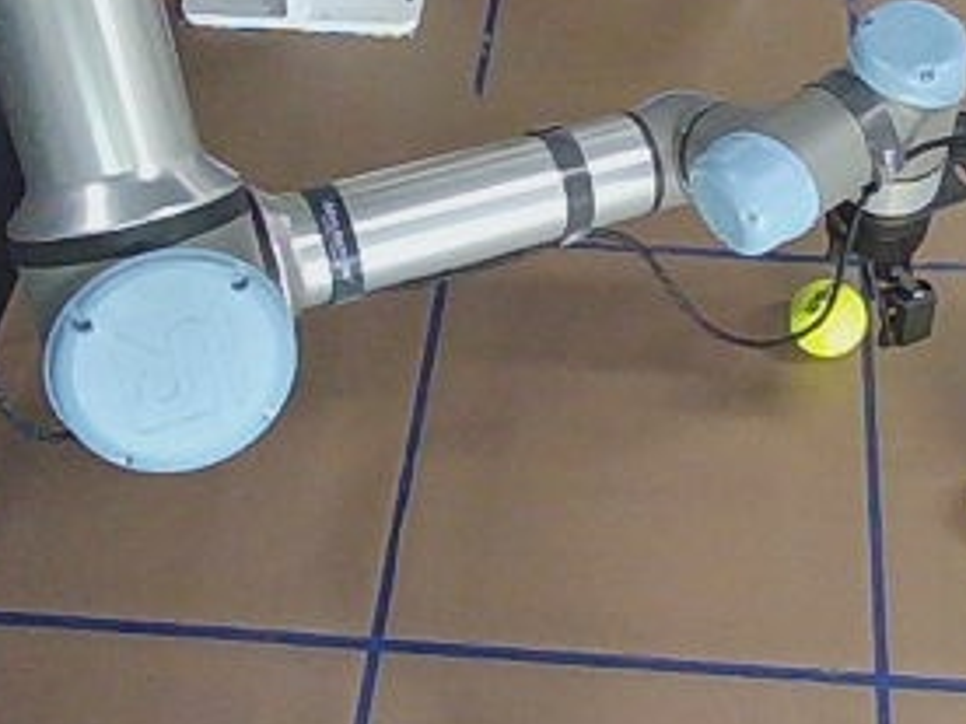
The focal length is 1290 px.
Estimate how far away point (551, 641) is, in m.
1.023
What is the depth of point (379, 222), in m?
0.815
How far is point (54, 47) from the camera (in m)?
0.598
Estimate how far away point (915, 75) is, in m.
0.796
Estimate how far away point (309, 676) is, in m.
1.008
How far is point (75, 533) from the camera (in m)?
1.074
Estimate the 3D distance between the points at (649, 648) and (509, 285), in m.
0.374
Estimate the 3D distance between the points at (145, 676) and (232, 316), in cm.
51.0
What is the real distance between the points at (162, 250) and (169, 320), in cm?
3.3
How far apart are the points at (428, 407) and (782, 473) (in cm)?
31.5
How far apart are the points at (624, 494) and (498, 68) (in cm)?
52.1
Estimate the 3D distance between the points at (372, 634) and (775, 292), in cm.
47.5
